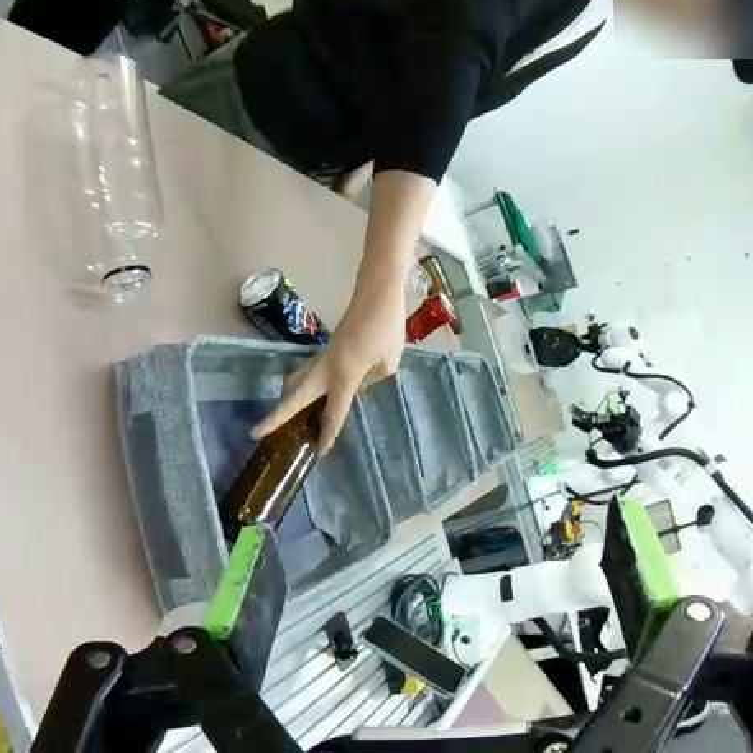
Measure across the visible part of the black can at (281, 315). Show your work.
Actual span: about 5.8 cm
Edges: (261, 332), (300, 300)
Span in the image = sqrt((300 - 261)^2 + (332 - 300)^2) = 50 px
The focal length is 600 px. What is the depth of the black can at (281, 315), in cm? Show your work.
Distance = focal length * actual span / span in the image = 600 * 5.8 / 50 = 69.6 cm
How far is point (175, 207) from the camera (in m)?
0.614
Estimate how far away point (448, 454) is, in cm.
95.6
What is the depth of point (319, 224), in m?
0.926
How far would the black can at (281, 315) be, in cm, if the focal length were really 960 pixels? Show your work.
Distance = focal length * actual span / span in the image = 960 * 5.8 / 50 = 111.4 cm
